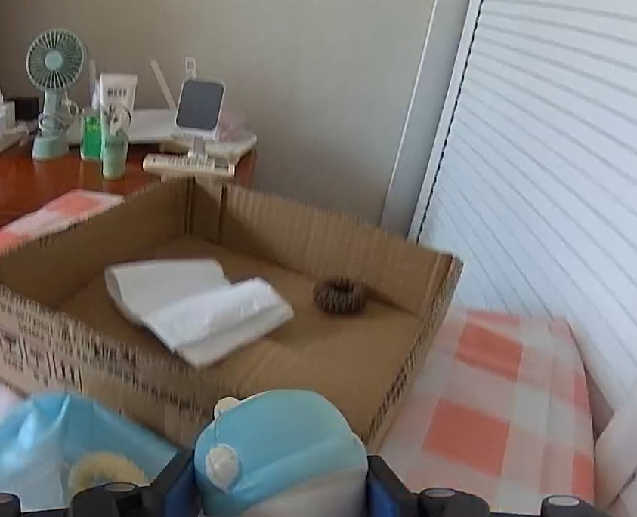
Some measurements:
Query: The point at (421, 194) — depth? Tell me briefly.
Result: The depth of the point at (421, 194) is 108.7 cm.
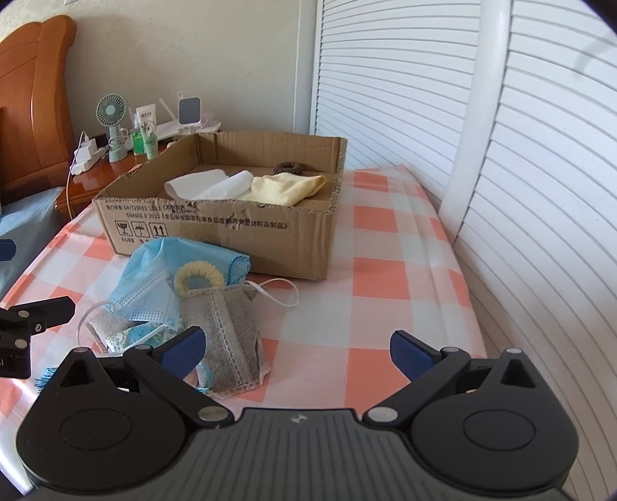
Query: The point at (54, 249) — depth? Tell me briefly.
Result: The depth of the point at (54, 249) is 29.2 cm.
